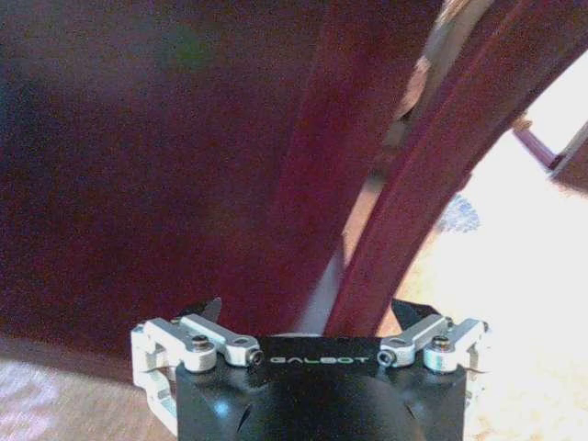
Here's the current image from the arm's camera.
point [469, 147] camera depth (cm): 34
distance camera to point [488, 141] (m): 0.33
